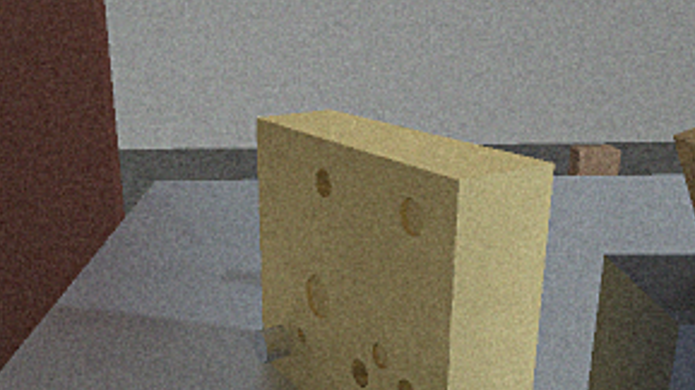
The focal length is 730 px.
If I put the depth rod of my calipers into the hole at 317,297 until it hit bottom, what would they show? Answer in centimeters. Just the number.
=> 0.3
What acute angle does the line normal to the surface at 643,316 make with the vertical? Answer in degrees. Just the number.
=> 90
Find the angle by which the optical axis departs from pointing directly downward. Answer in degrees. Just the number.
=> 74
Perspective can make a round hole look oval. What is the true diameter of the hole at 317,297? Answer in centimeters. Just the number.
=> 2.5
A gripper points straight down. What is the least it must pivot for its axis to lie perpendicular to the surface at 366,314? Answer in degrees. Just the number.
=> 90
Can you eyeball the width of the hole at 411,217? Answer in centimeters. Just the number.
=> 1.7
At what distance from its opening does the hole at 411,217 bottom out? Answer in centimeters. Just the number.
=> 0.4
